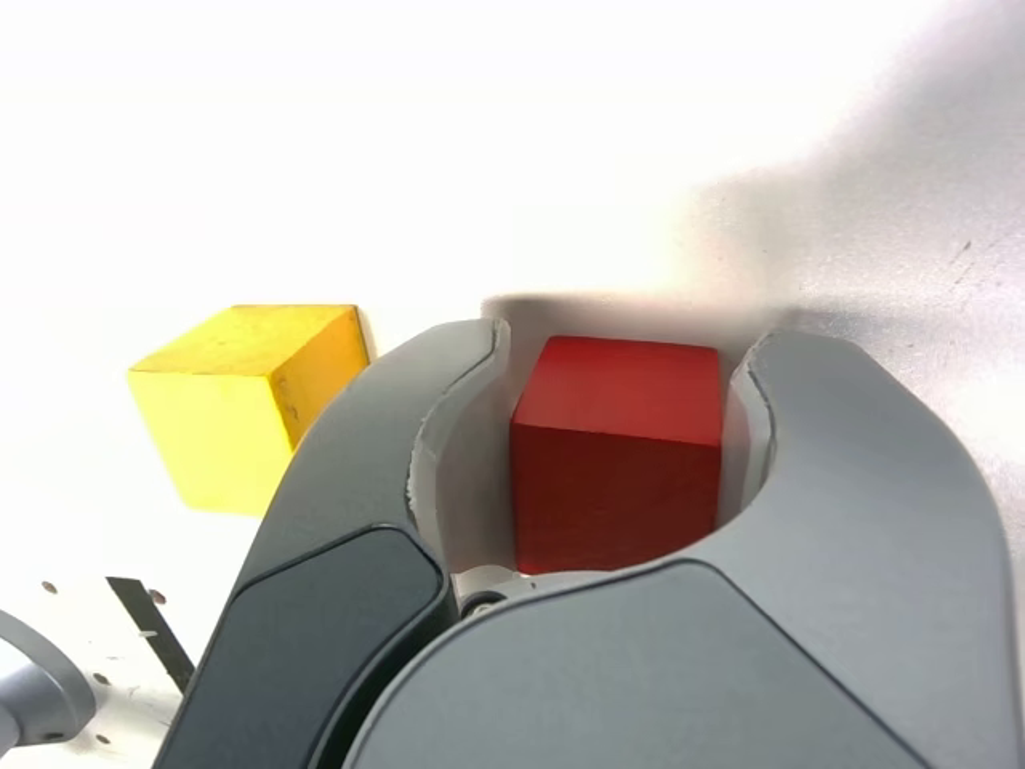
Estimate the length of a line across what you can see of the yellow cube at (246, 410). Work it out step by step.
Actual size ≈ 5.6 cm
Opposite edges: (162, 459), (365, 343)
Apparent size = √((365 − 162)² + (459 − 343)²) = 234 px
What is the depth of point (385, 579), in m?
0.068
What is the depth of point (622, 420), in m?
0.115
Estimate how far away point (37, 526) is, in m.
0.262
